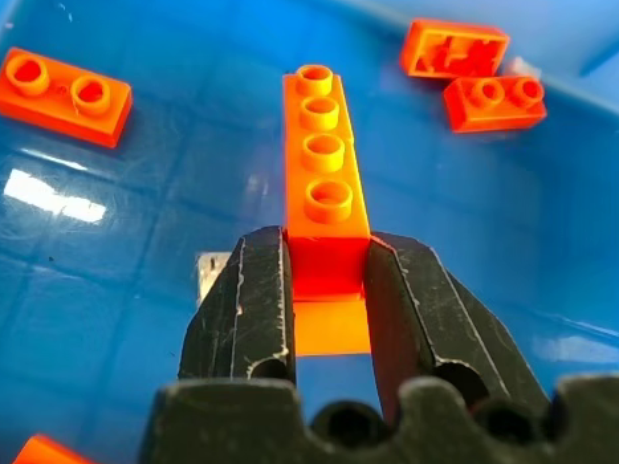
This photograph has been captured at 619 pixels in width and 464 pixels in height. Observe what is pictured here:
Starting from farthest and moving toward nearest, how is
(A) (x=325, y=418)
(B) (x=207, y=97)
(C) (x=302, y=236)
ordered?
(B) (x=207, y=97) → (C) (x=302, y=236) → (A) (x=325, y=418)

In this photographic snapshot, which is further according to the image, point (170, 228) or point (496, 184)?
point (496, 184)

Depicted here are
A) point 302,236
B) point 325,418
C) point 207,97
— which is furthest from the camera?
point 207,97

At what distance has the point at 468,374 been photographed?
65 millimetres

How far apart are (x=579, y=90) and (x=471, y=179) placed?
0.072 metres

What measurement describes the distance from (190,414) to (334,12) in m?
0.156

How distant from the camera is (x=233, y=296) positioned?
0.080 metres

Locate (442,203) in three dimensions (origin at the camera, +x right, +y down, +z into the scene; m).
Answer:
(0.040, -0.009, 0.162)

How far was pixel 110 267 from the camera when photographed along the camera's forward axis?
0.425 feet

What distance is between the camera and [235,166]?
0.139 meters

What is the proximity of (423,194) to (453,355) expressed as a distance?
9.8 centimetres

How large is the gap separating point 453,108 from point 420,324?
0.126 metres

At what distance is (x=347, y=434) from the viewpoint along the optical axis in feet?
0.203

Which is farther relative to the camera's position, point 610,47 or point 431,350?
point 610,47

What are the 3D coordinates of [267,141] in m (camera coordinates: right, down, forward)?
(-0.012, -0.025, 0.144)

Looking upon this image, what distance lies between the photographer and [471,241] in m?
0.163

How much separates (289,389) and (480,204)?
12.6cm

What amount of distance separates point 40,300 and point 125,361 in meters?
0.026

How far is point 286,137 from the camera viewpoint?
0.139 metres

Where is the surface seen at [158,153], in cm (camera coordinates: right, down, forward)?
(-4.1, -2.2, 14.1)

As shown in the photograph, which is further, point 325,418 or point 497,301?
point 497,301

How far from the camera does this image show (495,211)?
0.567ft

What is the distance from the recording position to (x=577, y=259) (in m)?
0.179
